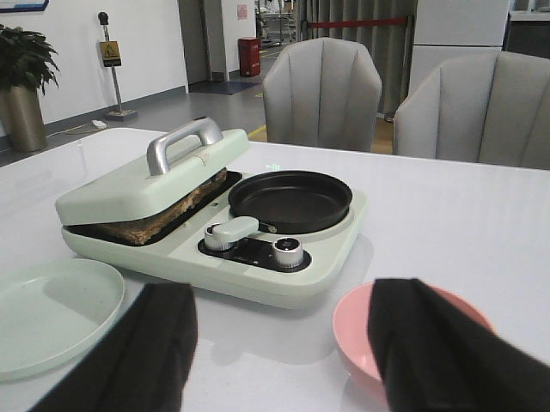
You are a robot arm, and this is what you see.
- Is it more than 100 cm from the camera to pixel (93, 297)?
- no
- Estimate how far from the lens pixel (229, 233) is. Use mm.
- In this image, the depth of pixel (229, 233) is roughly 427 mm.
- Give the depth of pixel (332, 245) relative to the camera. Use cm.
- Pixel (332, 245) sits 47.3 cm from the camera.
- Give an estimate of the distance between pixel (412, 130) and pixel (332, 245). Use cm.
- The direct distance between pixel (412, 130) and pixel (332, 245) works out to 89.2 cm.
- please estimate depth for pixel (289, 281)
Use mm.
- In camera coordinates, pixel (289, 281) has a depth of 418 mm.
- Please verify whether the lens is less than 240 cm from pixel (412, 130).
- yes
